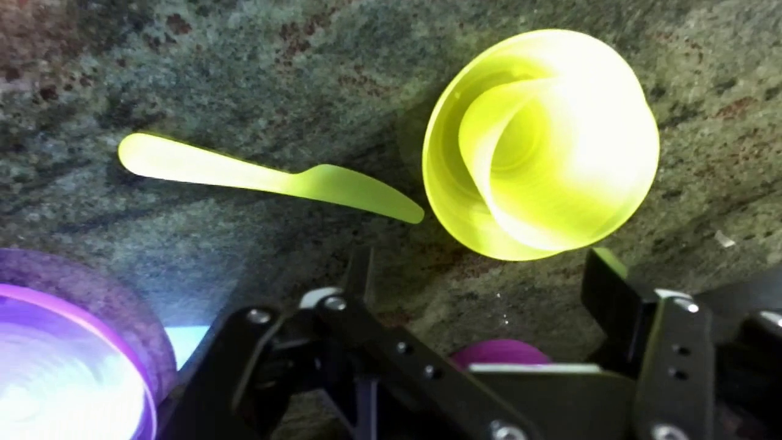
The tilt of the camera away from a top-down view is 24 degrees.
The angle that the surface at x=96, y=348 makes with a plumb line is 64 degrees.
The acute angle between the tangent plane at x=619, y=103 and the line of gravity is 28 degrees.
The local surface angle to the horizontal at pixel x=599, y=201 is 80 degrees.
